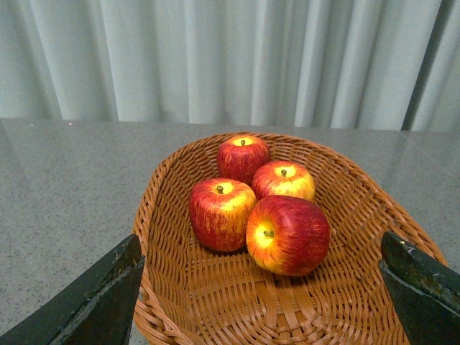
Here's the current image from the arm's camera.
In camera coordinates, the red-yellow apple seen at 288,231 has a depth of 22.2 cm.
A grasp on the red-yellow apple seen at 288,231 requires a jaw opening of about 6.9 cm.
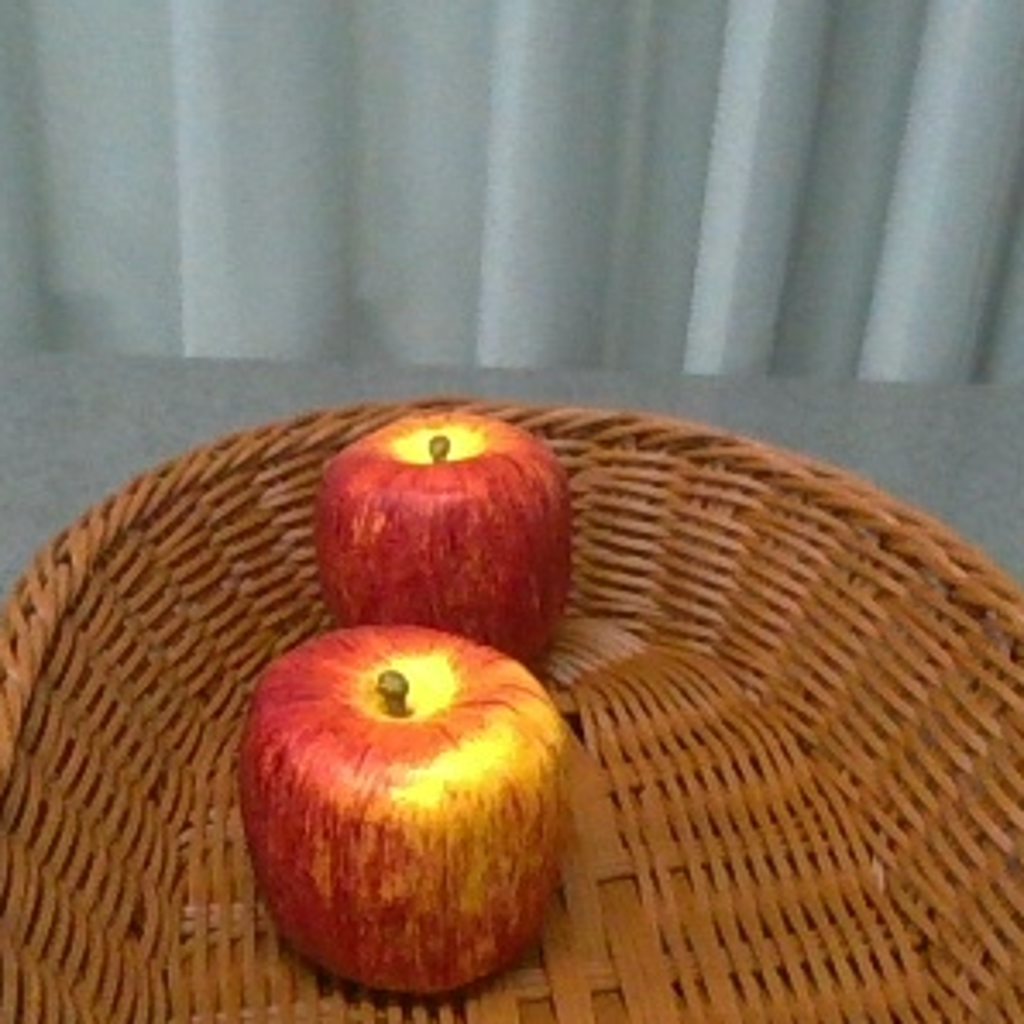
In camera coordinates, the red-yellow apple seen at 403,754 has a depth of 25.8 cm.
